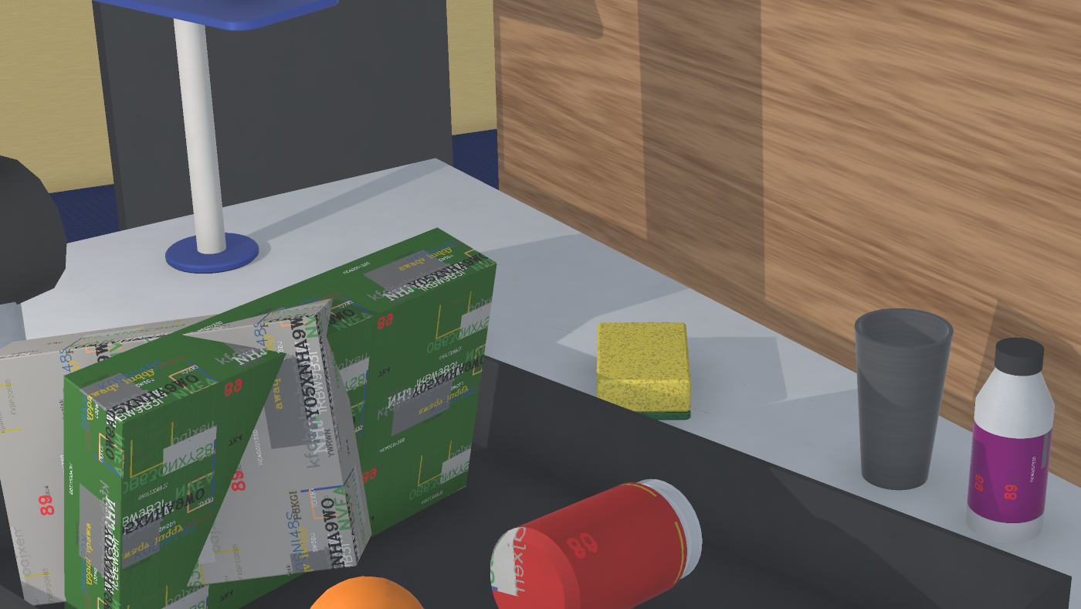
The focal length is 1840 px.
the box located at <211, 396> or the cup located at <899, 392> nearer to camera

the box

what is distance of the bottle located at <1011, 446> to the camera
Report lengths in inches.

about 46 inches

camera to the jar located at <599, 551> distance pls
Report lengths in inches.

about 40 inches

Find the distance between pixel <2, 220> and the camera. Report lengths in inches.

about 49 inches

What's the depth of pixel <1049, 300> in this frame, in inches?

about 54 inches

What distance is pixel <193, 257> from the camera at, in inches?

about 66 inches

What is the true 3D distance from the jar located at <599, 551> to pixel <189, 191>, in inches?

about 77 inches

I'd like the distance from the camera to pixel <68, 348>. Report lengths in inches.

about 42 inches

